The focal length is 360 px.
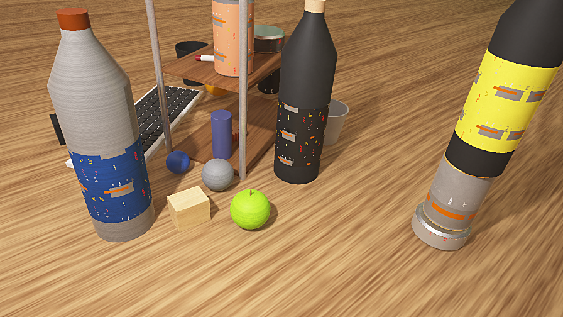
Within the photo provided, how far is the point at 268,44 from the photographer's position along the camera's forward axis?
69.2cm

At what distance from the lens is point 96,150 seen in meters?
0.430

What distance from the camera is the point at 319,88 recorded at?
553 millimetres

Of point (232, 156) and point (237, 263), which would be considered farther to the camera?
point (232, 156)

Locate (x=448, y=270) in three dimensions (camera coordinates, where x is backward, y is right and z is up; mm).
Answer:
(-522, 245, -164)

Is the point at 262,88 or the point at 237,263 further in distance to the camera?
the point at 262,88

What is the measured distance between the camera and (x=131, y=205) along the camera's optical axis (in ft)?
1.630

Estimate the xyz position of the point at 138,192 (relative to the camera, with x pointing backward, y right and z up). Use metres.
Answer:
(-0.498, -0.199, -0.048)

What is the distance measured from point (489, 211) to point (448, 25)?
137.2cm

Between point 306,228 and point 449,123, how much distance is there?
539 mm

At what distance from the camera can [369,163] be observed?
2.398 ft

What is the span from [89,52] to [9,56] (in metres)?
0.908

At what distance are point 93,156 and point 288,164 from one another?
12.45 inches

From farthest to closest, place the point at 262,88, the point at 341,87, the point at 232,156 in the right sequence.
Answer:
the point at 341,87
the point at 262,88
the point at 232,156

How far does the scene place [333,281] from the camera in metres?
0.493

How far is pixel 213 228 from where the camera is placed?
1.828 ft

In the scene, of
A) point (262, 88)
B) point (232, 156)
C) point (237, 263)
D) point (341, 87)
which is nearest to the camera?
point (237, 263)

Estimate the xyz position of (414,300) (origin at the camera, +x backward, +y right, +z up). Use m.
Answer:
(-0.478, 0.178, -0.190)

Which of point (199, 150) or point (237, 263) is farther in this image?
point (199, 150)

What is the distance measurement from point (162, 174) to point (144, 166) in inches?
6.28

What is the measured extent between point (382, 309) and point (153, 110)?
629 mm

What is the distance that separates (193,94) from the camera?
0.894 metres

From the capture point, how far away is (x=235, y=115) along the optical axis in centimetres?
84.3
